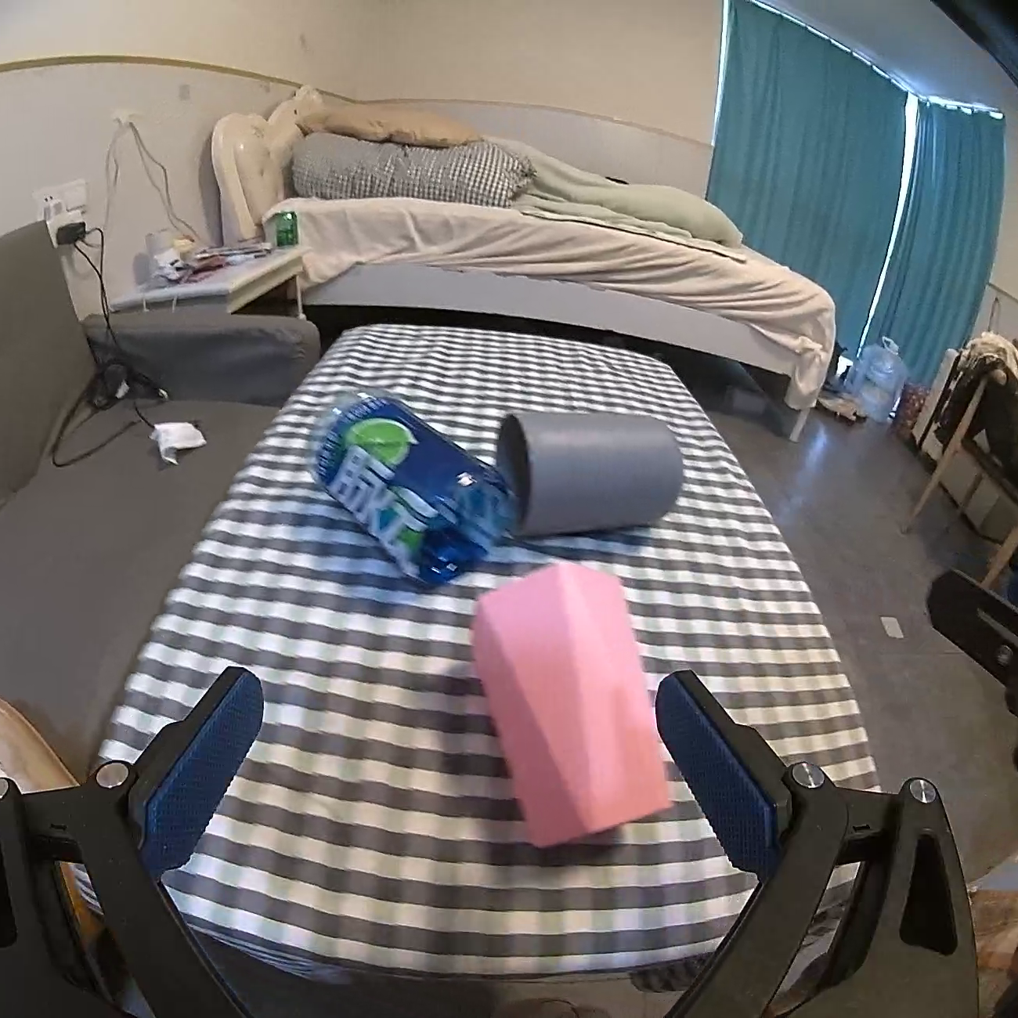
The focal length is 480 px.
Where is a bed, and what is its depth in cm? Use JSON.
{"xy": [553, 242], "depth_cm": 123.2}
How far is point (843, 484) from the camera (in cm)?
134.5
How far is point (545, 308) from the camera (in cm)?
134.7
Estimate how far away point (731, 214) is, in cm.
208.6
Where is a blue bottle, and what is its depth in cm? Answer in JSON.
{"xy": [403, 492], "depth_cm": 21.6}
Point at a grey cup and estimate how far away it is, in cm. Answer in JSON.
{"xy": [592, 486], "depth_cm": 25.0}
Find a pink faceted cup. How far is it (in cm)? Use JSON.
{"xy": [569, 704], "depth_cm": 14.8}
